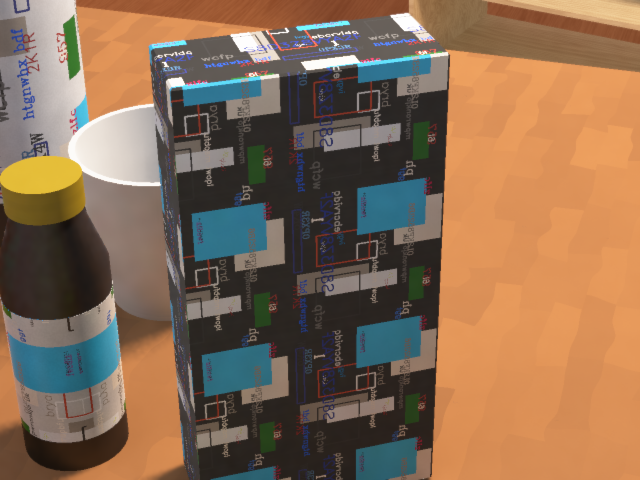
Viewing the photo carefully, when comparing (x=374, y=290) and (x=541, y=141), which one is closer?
(x=374, y=290)

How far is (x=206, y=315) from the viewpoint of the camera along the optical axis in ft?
1.469

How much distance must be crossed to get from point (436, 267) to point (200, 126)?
10.7 centimetres

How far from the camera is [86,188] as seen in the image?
0.583 meters

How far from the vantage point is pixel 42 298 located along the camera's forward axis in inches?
18.95

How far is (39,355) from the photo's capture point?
495 millimetres

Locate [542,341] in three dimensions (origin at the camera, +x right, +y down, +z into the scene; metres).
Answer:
(0.103, 0.047, 0.598)

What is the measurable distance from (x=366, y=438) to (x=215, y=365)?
0.243 feet

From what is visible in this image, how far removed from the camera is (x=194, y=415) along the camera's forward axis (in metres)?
0.470

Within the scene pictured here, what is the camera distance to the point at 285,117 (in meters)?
0.418

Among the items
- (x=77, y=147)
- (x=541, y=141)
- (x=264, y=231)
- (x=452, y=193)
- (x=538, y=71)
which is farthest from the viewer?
(x=538, y=71)

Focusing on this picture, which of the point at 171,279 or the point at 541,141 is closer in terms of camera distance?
the point at 171,279

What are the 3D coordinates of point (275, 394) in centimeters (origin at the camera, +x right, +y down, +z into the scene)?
(-1.6, 5.7, 47.4)

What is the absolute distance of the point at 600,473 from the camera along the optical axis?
1.706ft

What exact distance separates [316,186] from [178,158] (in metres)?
0.049

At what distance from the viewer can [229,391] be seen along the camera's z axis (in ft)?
1.533

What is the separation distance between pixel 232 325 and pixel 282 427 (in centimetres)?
5.2

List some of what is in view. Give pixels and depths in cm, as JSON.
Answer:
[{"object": "bottle", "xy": [60, 318], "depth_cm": 48.7}]
